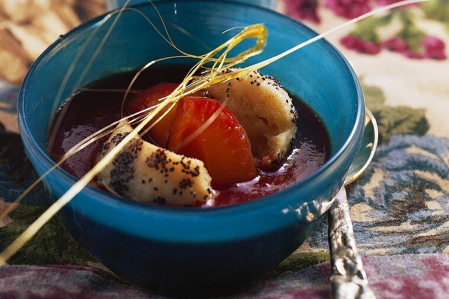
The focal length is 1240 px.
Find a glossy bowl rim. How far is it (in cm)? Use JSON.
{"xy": [195, 212], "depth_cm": 41.2}
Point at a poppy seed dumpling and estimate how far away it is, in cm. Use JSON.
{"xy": [153, 173], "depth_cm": 43.6}
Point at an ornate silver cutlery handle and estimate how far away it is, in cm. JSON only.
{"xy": [351, 288], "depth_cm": 43.6}
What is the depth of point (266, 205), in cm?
41.7
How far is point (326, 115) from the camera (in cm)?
49.3
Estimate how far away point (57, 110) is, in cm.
49.6
